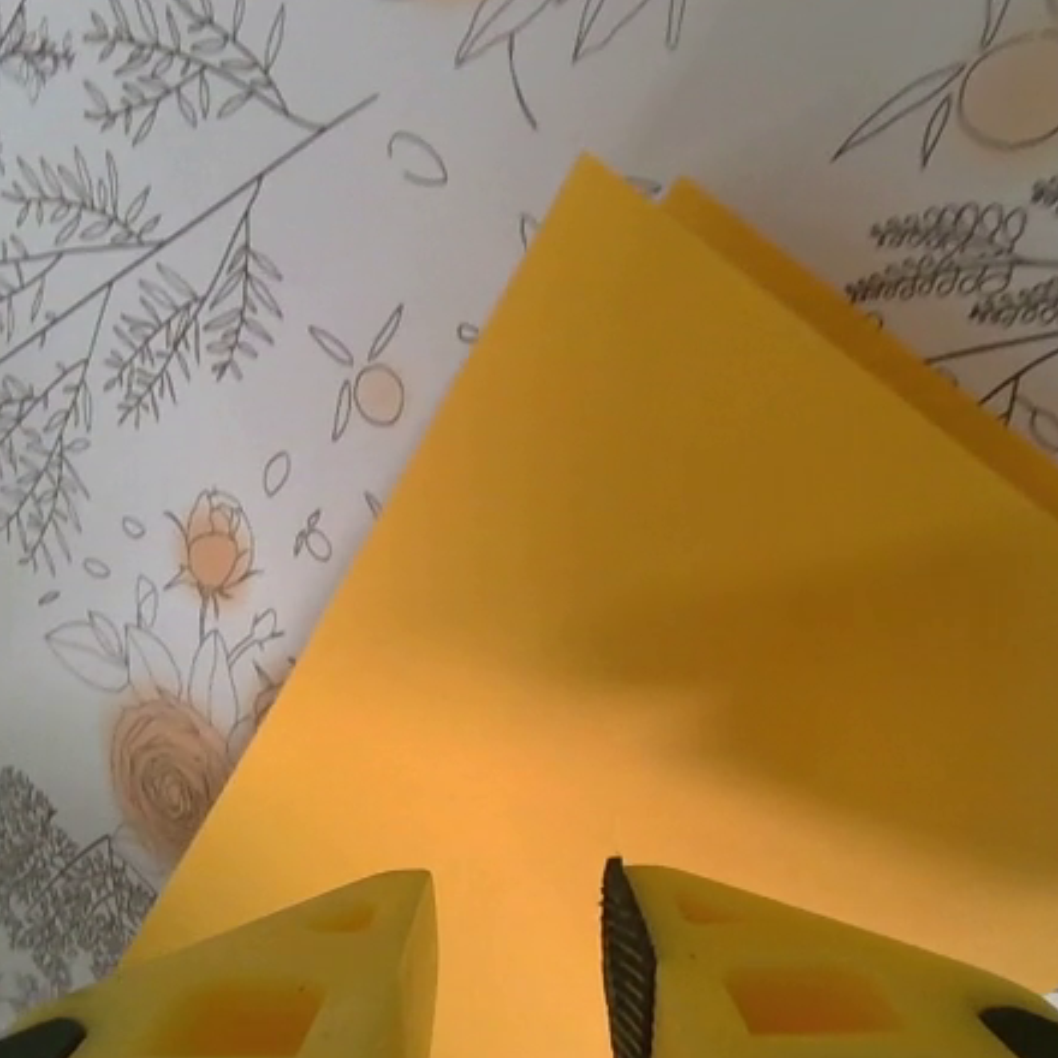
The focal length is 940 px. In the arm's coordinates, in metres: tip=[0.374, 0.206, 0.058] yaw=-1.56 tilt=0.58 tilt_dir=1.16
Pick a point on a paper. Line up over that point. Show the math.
Paper: pixel (686, 604)
Going straight down, the gripper lands at: (657, 773)
Gap right in the picture ≈ 0.004 m
Gap up in the picture ≈ 0.024 m
Picture right, in the arm's axes = (cos(yaw), sin(yaw)) = (cos(-1.56), sin(-1.56)) = (0.011, -1.000)
Picture up, in the arm's axes = (-sin(yaw), cos(yaw)) = (1.000, 0.011)
Move = gap right × picture right + gap up × picture up = 0.004 × (0.011, -1.000) + 0.024 × (1.000, 0.011) = (0.024, -0.004) m
Target = tip + move = (0.374, 0.206) + (0.024, -0.004) = (0.398, 0.202) m
Length of the move = √(0.024² + (-0.004)²) = 0.024 m
Lined up before moving (within 0.02 m)? 0.024 ≥ 0.02, so no
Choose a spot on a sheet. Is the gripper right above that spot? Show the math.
Sheet: pixel (270, 256)
Going straight down, the gripper lands at: (657, 773)
Gap right in the picture ≈ -0.068 m
Gap up in the picture ≈ 0.070 m
Picture right, in the arm's axes = (cos(yaw), sin(yaw)) = (cos(-1.56), sin(-1.56)) = (0.011, -1.000)
Picture up, in the arm's axes = (-sin(yaw), cos(yaw)) = (1.000, 0.011)
Move = gap right × picture right + gap up × picture up = -0.068 × (0.011, -1.000) + 0.070 × (1.000, 0.011) = (0.069, 0.069) m
Target = tip + move = (0.374, 0.206) + (0.069, 0.069) = (0.443, 0.275) m
Length of the move = √(0.069² + 0.069²) = 0.098 m
Lined up (within 0.02 m)? 0.098 ≥ 0.02, so no
